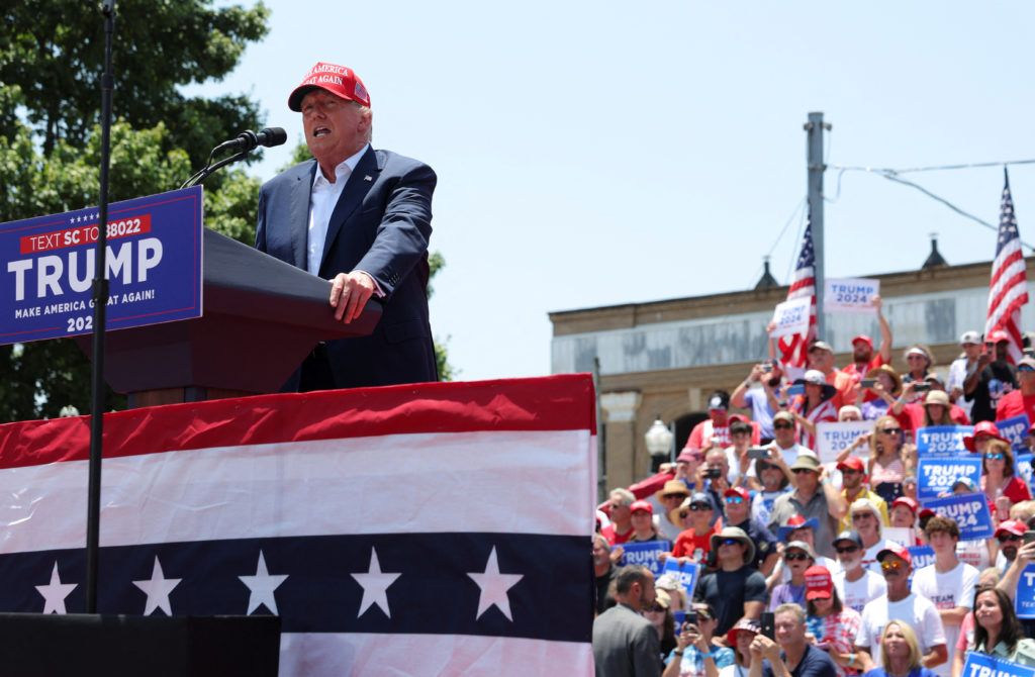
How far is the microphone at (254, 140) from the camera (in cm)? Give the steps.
Opposite edges: (213, 149), (287, 139)
Physical size across the view ≈ 20.5 cm
Apparent size = √((287 - 213)² + (149 - 139)²) = 75 px
Focal length ≈ 1530 px
Distance = focal length · physical size / apparent size = 1530 · 20.5 / 75 = 418.2 cm
